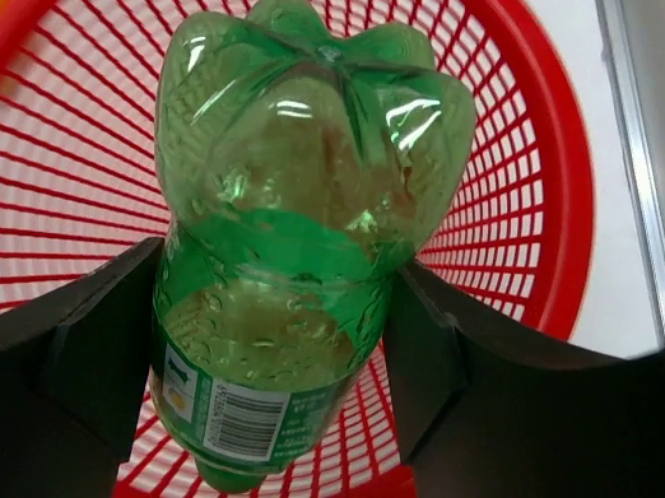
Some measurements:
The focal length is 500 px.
the green bottle at (312,148) left or right of hand: Right
